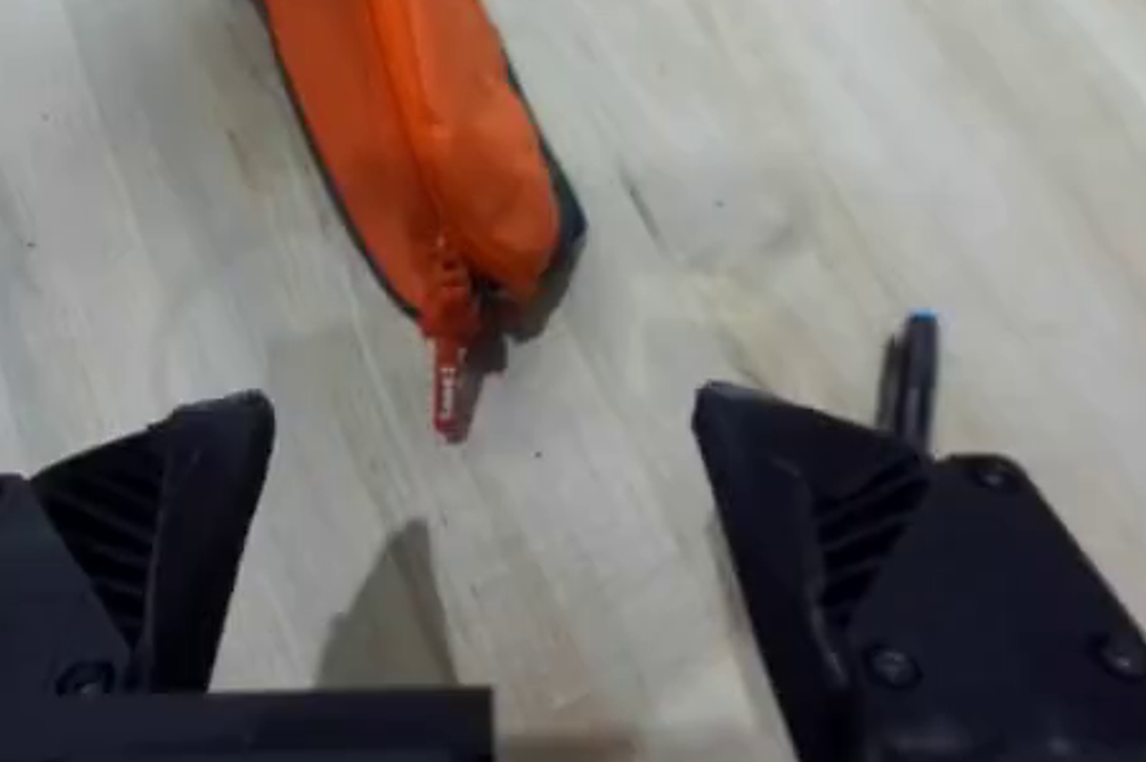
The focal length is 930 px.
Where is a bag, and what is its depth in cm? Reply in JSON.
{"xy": [405, 90], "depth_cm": 27.6}
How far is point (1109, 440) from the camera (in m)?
0.306
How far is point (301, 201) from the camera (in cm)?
36.7
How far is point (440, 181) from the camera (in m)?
0.277
